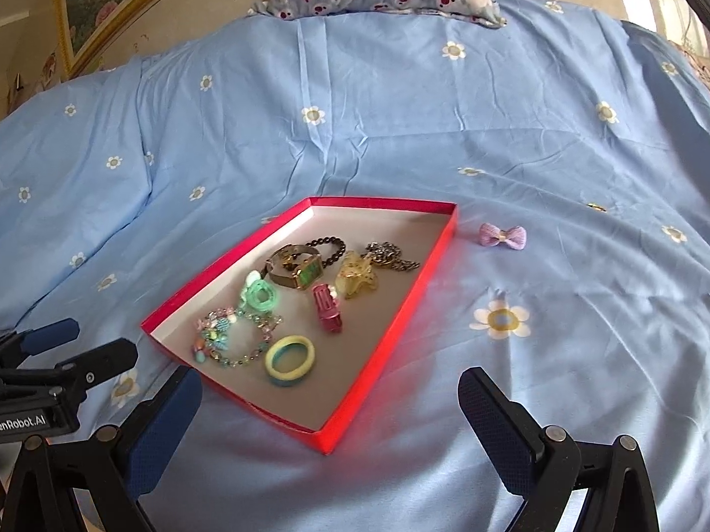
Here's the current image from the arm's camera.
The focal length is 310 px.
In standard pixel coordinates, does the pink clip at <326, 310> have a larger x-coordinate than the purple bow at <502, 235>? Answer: no
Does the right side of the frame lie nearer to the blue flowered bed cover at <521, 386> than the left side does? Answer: yes
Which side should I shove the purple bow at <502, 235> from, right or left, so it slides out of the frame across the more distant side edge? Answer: right
